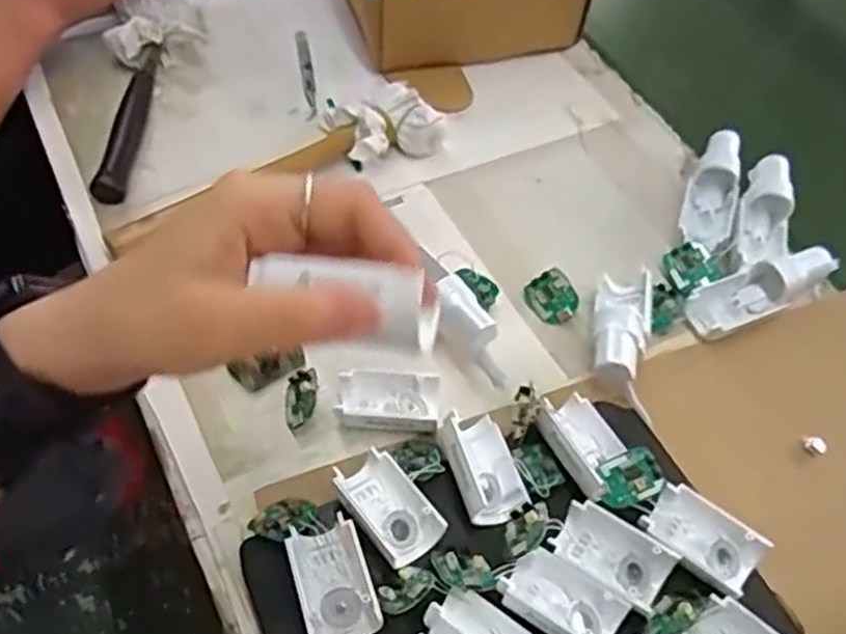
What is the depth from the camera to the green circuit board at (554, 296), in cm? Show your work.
Edges: (535, 276), (569, 321)
Physical span across the line of sight: about 3.7 cm
Span in pixels = sqrt((569 - 535)^2 + (321 - 276)^2) = 56 px
Focal length: about 780 px
Distance = focal length * physical span / span in pixels = 780 * 3.7 / 56 = 51.5 cm
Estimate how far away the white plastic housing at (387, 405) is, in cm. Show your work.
Edges: (334, 401), (440, 408)
Physical span across the line of sight: about 6.1 cm
Span in pixels = sqrt((440 - 334)^2 + (408 - 401)^2) = 106 px
Distance = focal length * physical span / span in pixels = 780 * 6.1 / 106 = 44.9 cm
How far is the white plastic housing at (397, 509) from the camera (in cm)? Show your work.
Edges: (338, 470), (413, 563)
Physical span across the line of sight: about 6.1 cm
Span in pixels = sqrt((413 - 338)^2 + (563 - 470)^2) = 119 px
Distance = focal length * physical span / span in pixels = 780 * 6.1 / 119 = 40.0 cm
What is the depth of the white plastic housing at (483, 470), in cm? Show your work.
Edges: (455, 413), (501, 525)
Physical span across the line of sight: about 6.4 cm
Span in pixels = sqrt((501 - 455)^2 + (525 - 413)^2) = 121 px
Distance = focal length * physical span / span in pixels = 780 * 6.4 / 121 = 41.3 cm
